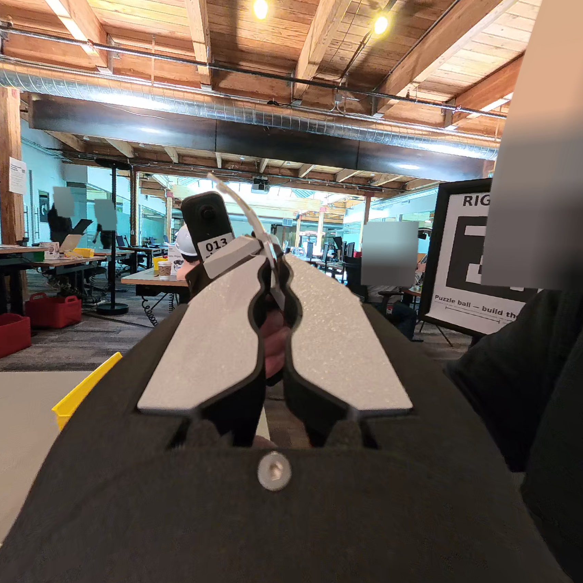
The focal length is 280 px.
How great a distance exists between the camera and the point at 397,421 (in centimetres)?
6.4

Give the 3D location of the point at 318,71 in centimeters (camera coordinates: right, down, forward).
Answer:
(35.6, -302.4, 367.0)

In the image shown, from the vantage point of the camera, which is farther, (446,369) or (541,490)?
(446,369)

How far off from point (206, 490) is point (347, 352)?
4.6 cm

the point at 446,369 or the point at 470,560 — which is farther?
the point at 446,369

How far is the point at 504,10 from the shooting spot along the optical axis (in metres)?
2.232

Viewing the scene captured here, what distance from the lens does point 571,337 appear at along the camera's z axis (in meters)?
0.309

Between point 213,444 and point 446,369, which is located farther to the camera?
point 446,369

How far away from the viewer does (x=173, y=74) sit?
3.506 m

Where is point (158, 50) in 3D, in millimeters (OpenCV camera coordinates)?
(-1728, -3118, 3329)

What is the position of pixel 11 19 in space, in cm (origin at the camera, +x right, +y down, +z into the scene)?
(-326.9, -318.0, 289.6)

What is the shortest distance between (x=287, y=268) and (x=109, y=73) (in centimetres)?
478.2

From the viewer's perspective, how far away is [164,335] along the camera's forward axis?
8.1cm

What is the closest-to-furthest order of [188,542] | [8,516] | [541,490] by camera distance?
[188,542], [541,490], [8,516]

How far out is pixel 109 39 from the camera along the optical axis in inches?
124.55

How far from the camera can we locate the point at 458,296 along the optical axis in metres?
0.610

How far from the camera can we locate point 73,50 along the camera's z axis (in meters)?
3.163

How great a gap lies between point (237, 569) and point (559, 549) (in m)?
0.338

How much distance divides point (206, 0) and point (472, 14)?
2519 mm

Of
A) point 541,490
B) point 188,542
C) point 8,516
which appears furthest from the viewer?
point 8,516

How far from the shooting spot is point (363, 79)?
3.838 m

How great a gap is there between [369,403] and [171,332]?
0.190 feet

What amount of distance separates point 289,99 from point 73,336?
4.112m
